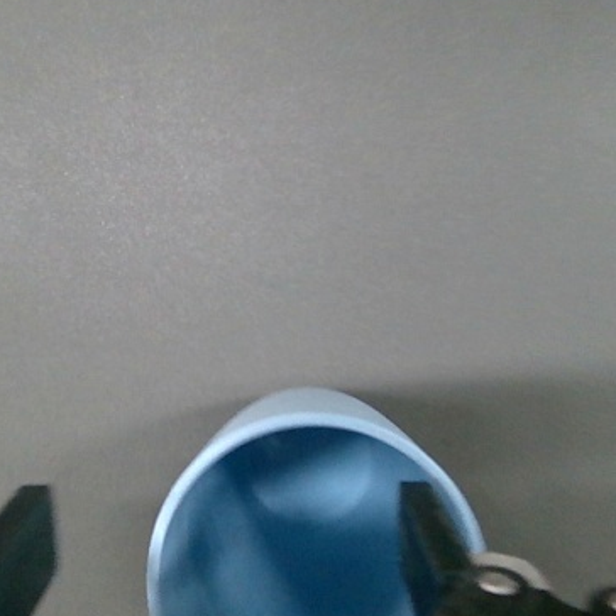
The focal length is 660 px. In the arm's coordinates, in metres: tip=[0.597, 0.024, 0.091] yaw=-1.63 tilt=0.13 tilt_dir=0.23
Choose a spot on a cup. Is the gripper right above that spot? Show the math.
Cup: at (273, 555)
Going straight down, the gripper lands at: (245, 471)
Offset right in the picture ≈ 0.009 m
Offset up in the picture ≈ -0.019 m
Picture right, in the arm's axes = (cos(yaw), sin(yaw)) = (cos(-1.63), sin(-1.63)) = (-0.059, -0.998)
Picture up, in the arm's axes = (-sin(yaw), cos(yaw)) = (0.998, -0.059)
Move = offset right * picture right + offset up * picture up = 0.009 * (-0.059, -0.998) + (-0.019) * (0.998, -0.059) = (-0.019, -0.008) m
Goal = tip + move = (0.597, 0.024) + (-0.019, -0.008) = (0.578, 0.016) m
Length of the move = sqrt((-0.019)^2 + (-0.008)^2) = 0.021 m
Lined up (within 0.02 m)? 0.021 >= 0.02, so no
